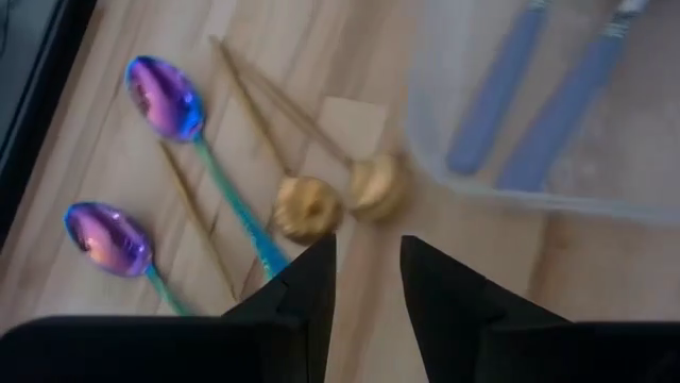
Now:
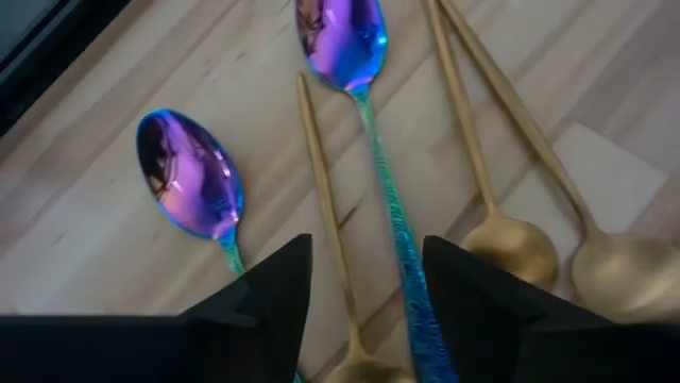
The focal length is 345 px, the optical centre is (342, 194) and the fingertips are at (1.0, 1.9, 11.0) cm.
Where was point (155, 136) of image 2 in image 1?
[75, 223]
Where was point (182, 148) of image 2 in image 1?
[92, 223]
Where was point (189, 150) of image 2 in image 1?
[97, 222]
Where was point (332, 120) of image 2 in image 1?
[187, 164]
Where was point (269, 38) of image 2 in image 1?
[133, 128]
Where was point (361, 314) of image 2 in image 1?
[239, 281]
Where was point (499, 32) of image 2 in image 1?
[269, 51]
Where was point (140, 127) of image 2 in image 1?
[66, 220]
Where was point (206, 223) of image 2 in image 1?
[127, 263]
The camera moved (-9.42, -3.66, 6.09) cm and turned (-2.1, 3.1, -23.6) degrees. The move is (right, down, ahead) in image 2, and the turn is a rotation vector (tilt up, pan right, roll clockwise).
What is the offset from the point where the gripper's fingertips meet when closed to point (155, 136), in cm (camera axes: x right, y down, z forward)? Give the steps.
In image 1: (75, 223)
Lens distortion: small
Without the rotation = (75, 223) rotated by (2.1, -3.1, 23.6) degrees = (57, 93)
Shift in x = 57 - 155 = -98 px
Pixels from centre = 57 - 342 = -285 px
Depth = (focal length · move right - pixels from centre · move ahead) / shift = (345 · (-9.42) - (-285) · 6.09) / (-98) = (-3249.9 - (-1735.65)) / (-98) = -1514.25 / (-98) = 15.5 cm
Right of the camera = (x - centre x) · depth / focal length = (155 - 342) · 15.5 / 345 = -8.4 cm
Down from the camera = (y - centre y) · depth / focal length = (136 - 194) · 15.5 / 345 = -2.6 cm
Offset = (right, down, depth) - fingertips = (-8.4, -2.6, 15.5) - (1.0, 1.9, 11.0) = (-9.4, -4.5, 4.5) cm
Between the fingers? no
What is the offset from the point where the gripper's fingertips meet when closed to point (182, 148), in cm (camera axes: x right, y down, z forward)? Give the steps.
In image 1: (92, 223)
Lens distortion: small
Without the rotation = (92, 223) rotated by (2.1, -3.1, 23.6) degrees = (74, 101)
Shift in x = 74 - 182 = -108 px
Pixels from centre = 74 - 342 = -268 px
Depth = (focal length · move right - pixels from centre · move ahead) / shift = (345 · (-9.42) - (-268) · 6.09) / (-108) = (-3249.9 - (-1632.12)) / (-108) = -1617.78 / (-108) = 15.0 cm
Right of the camera = (x - centre x) · depth / focal length = (182 - 342) · 15.0 / 345 = -7.0 cm
Down from the camera = (y - centre y) · depth / focal length = (148 - 194) · 15.0 / 345 = -2.0 cm
Offset = (right, down, depth) - fingertips = (-7.0, -2.0, 15.0) - (1.0, 1.9, 11.0) = (-8.0, -3.9, 4.0) cm
Between the fingers? no
